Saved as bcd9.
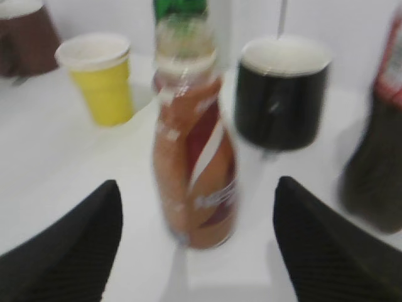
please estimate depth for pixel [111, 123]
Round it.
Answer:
Roughly 0.39m from the viewpoint.
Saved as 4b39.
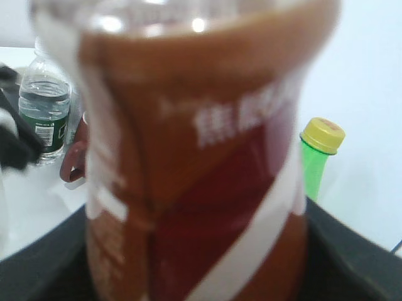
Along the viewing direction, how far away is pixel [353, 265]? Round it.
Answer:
About 0.07m from the camera.
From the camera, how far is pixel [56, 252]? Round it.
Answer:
Looks like 0.07m.
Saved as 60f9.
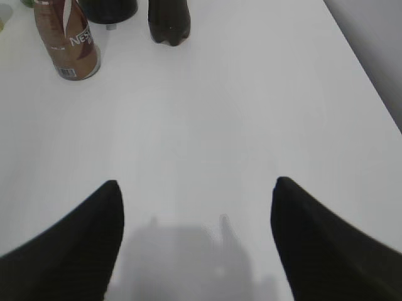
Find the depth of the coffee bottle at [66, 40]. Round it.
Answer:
Around 0.35m.
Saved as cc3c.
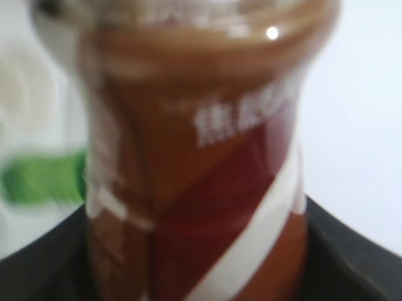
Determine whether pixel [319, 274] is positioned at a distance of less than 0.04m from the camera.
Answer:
no
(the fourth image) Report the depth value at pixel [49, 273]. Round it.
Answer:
It's roughly 0.06m from the lens.
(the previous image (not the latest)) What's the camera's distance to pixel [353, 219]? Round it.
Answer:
0.28m, roughly.
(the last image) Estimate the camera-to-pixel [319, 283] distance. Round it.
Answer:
Around 0.08m.
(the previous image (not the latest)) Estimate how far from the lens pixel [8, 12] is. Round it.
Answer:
Estimated at 0.50m.
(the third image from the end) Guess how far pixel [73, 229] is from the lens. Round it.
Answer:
Estimated at 0.08m.
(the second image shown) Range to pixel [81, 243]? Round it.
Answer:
Close to 0.08m.
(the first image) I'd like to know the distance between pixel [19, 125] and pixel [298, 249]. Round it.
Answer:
Just about 0.44m.
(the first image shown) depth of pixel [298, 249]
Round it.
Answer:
Its depth is about 0.10m.
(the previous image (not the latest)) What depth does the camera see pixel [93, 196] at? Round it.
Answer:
Somewhere near 0.10m.
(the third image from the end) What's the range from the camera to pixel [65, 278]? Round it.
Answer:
Pixel [65, 278] sits about 0.07m away.
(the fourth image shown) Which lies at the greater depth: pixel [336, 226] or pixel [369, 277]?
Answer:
The more distant is pixel [336, 226].
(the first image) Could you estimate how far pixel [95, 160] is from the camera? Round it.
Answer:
It's about 0.35m away.
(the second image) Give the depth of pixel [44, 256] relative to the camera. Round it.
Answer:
Depth: 0.07m.
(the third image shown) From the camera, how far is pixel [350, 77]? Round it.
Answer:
0.39m, roughly.
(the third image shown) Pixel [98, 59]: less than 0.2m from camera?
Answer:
no
